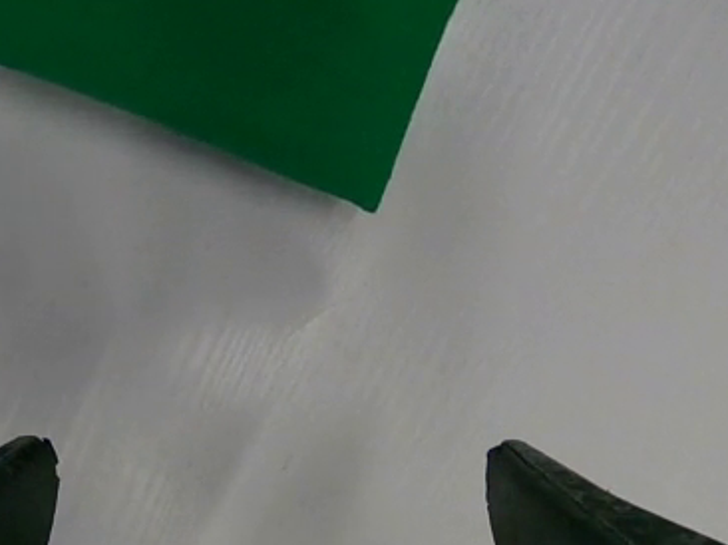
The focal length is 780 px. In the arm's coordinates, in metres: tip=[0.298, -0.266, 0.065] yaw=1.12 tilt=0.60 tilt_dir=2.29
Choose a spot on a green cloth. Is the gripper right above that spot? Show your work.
Green cloth: at (263, 14)
Spot straight below the gripper: (225, 362)
Gap right in the image: about 0.010 m
Gap up in the image: about 0.080 m
Image right, in the arm's axes = (cos(yaw), sin(yaw)) = (cos(1.12), sin(1.12)) = (0.436, 0.900)
Image up, in the arm's axes = (-sin(yaw), cos(yaw)) = (-0.900, 0.436)
Move = gap right * image right + gap up * image up = 0.010 * (0.436, 0.900) + 0.080 * (-0.900, 0.436) = (-0.068, 0.044) m
Target = tip + move = (0.298, -0.266) + (-0.068, 0.044) = (0.230, -0.222) m
Distance to move = sqrt((-0.068)^2 + 0.044^2) = 0.081 m
Lined up (within 0.02 m)? 0.081 >= 0.02, so no
